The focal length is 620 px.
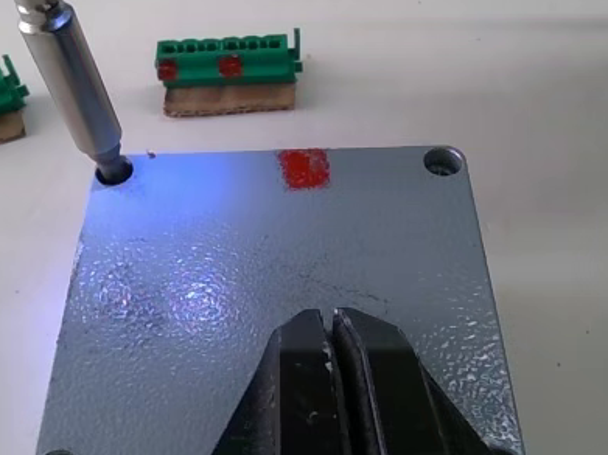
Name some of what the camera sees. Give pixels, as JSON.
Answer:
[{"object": "lid", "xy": [285, 316]}]

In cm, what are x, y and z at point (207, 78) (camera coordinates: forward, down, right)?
(20.7, -5.0, -3.2)

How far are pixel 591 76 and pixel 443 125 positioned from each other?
60 mm

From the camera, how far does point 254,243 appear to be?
0.380 feet

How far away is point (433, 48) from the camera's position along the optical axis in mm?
231

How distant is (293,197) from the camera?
0.12 metres

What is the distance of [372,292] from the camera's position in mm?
109

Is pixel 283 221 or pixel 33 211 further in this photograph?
pixel 33 211

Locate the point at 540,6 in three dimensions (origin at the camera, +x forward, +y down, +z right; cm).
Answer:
(24.6, -8.4, 9.0)

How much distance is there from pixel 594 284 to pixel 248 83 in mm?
125

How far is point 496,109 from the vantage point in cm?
21.4

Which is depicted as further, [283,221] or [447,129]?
[447,129]

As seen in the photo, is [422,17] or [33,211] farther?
[422,17]

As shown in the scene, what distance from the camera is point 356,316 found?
0.10 meters

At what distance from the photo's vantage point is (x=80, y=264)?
11.2cm

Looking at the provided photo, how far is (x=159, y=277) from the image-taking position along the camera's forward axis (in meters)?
0.11

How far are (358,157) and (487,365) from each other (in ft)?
0.16
